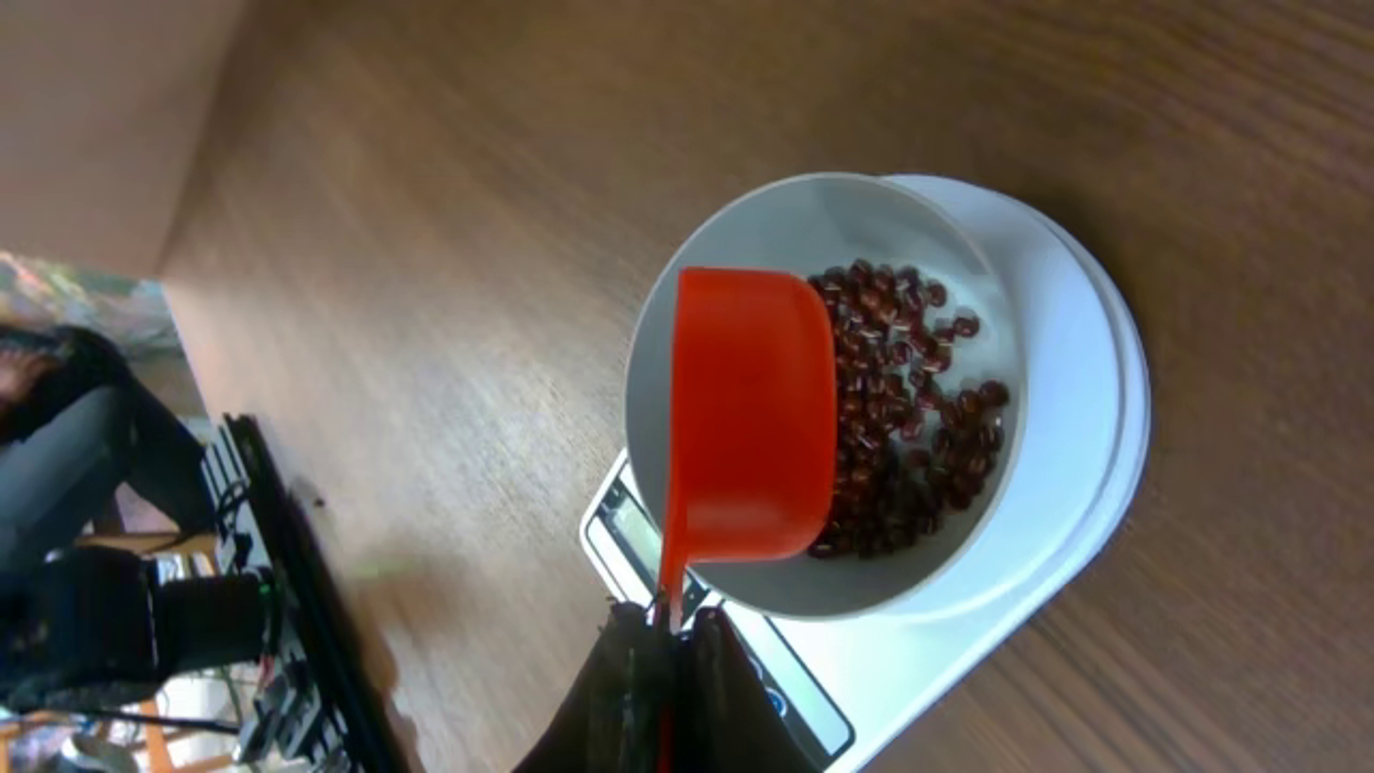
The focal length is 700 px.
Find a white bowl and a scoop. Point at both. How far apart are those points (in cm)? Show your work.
White bowl: pixel (827, 217), depth ≈ 20.5 cm
Scoop: pixel (752, 436), depth ≈ 10.2 cm
Gap across the image ≈ 6.6 cm
Depth gap = 20.5 - 10.2 = 10.3 cm
Distance = √(gap across the image² + depth gap²) = √(6.6² + 10.3²) = 12.2 cm
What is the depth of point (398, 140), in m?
0.506
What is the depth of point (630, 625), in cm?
8.5
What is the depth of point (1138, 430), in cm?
19.3
